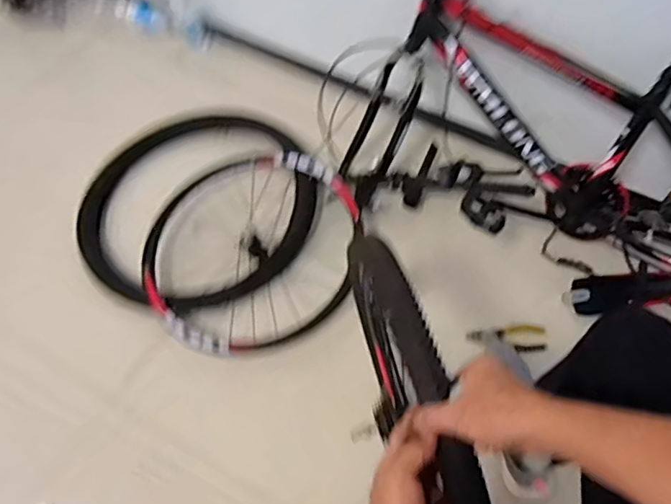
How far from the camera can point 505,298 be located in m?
1.23

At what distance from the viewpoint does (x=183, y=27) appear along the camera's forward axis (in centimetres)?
159.6

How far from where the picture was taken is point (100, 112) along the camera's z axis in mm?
1568

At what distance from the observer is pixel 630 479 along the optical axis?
367 mm

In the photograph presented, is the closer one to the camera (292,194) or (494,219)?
(494,219)

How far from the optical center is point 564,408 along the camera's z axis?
1.381 feet

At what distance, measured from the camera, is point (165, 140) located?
1.45 meters

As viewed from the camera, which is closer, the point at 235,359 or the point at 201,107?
the point at 235,359

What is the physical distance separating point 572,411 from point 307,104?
3.713 feet

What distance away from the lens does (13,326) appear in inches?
47.93

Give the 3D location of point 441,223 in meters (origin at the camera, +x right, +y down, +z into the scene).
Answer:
(0.244, -0.065, 1.253)

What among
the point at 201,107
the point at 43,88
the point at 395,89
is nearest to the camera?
the point at 395,89

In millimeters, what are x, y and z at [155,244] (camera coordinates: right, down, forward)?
(-382, -15, 1276)

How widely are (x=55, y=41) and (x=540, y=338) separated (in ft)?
5.14

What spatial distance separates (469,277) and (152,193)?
74.9 cm

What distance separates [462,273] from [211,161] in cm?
64.2

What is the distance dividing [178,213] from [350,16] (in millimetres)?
590

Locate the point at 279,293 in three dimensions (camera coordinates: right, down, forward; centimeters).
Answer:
(-11.1, 8.8, 118.2)

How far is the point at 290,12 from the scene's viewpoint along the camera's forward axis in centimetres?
137.9

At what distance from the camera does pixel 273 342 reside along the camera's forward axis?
111.4cm

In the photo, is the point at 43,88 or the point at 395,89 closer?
the point at 395,89

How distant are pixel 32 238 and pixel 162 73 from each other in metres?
0.57

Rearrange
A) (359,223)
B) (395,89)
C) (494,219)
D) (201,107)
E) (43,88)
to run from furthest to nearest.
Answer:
1. (43,88)
2. (201,107)
3. (395,89)
4. (359,223)
5. (494,219)
